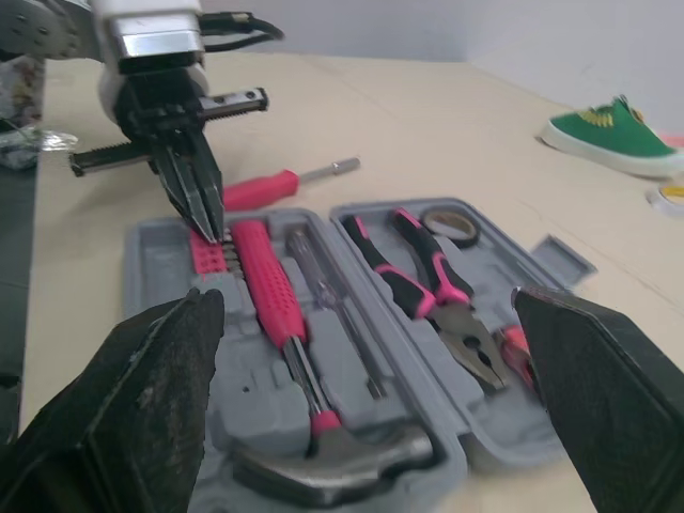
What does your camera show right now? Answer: An open grey case of pink-handled hand tools lies on a pale surface, with another robot gripper reaching over it and a green shoe in the background.
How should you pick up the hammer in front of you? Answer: Grip it firmly around the handle and lift it carefully, allowing for the heavy metal head.
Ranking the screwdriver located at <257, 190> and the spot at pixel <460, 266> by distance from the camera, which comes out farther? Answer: the screwdriver located at <257, 190>
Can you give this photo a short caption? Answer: Open toolkit between robot grippers
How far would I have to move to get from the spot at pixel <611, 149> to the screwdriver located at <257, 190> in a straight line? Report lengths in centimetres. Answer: 48.6 cm
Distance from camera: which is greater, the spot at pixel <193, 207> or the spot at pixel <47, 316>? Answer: the spot at pixel <193, 207>
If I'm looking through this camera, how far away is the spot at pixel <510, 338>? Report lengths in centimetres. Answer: 21.7 cm
